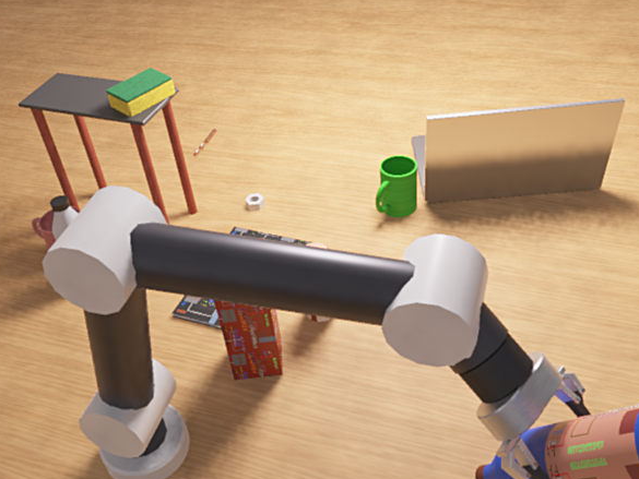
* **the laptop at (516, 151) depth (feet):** 4.4
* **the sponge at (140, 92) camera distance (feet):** 4.0
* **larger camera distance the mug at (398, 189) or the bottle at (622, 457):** mug
